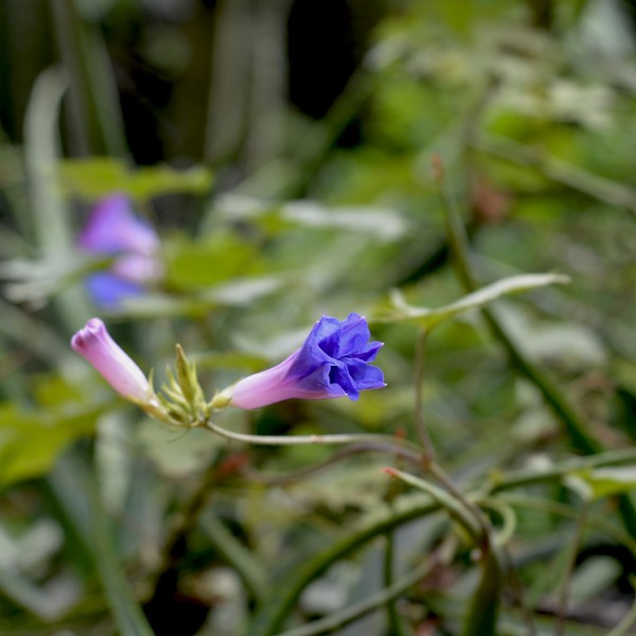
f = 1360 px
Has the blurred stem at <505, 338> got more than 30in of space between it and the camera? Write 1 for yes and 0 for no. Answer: 0
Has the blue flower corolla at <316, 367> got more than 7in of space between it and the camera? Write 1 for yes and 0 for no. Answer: 1
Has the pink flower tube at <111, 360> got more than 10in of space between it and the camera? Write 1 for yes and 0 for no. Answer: 1
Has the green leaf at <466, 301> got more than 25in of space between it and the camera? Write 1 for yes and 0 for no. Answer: 0
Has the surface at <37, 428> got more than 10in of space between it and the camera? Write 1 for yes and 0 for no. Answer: 1
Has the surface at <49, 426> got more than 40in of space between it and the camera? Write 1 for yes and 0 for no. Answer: 0
